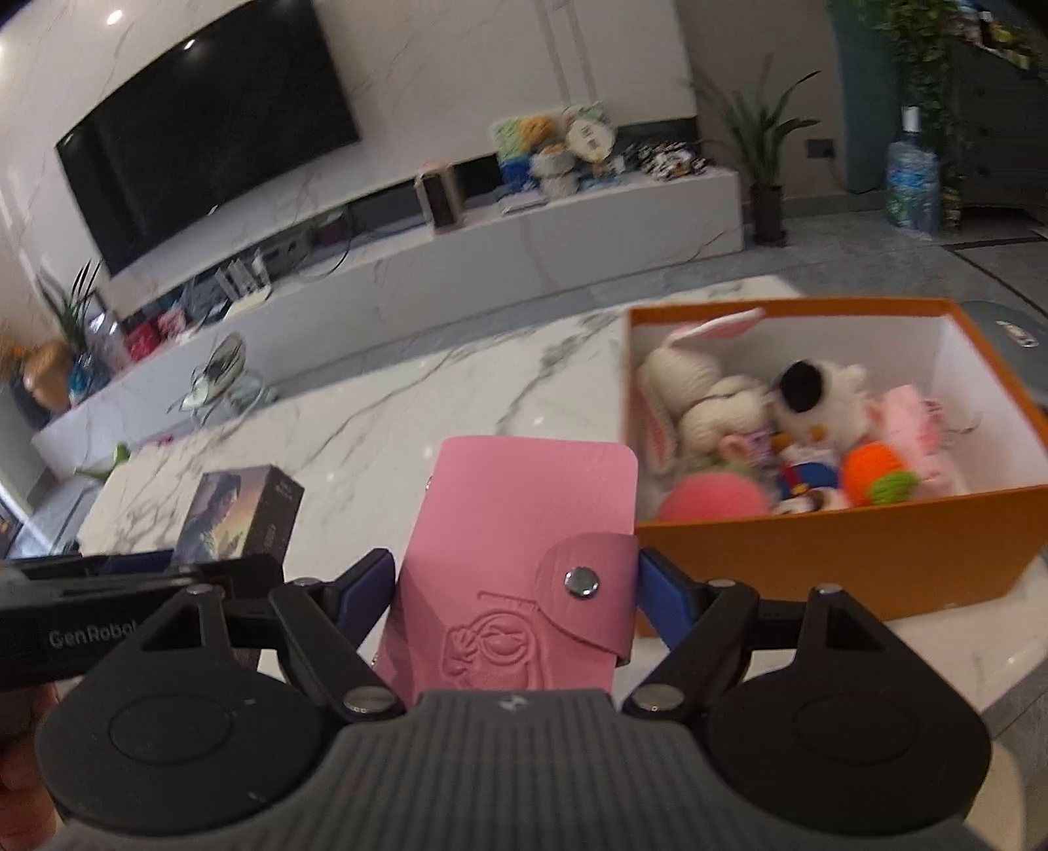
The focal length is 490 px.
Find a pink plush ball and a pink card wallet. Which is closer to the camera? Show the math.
Pink plush ball: pixel (704, 495), depth: about 28.7 cm
Pink card wallet: pixel (489, 610), depth: about 11.8 cm
Comparison: 11.8 < 28.7
Answer: pink card wallet
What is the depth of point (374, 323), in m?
1.61
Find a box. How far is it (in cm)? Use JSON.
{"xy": [242, 512], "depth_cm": 17.1}
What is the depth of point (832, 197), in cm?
166.9
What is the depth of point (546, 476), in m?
0.14
